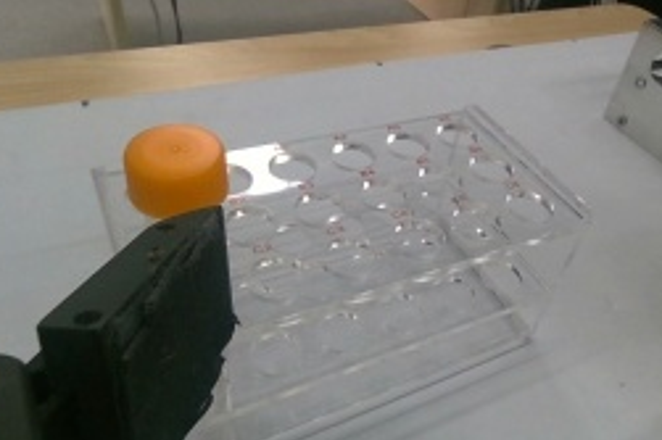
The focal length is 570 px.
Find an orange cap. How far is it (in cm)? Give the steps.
Pixel: (175, 169)
Edges: (128, 175), (225, 164)
Apparent span = sqrt((225 - 128)^2 + (175 - 164)^2) = 98 px
Real span: about 1.9 cm
Distance = focal length * real span / apparent span = 570 * 1.9 / 98 = 11.1 cm
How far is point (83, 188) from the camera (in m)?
0.283
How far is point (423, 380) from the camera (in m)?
0.230
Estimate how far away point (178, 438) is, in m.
0.077
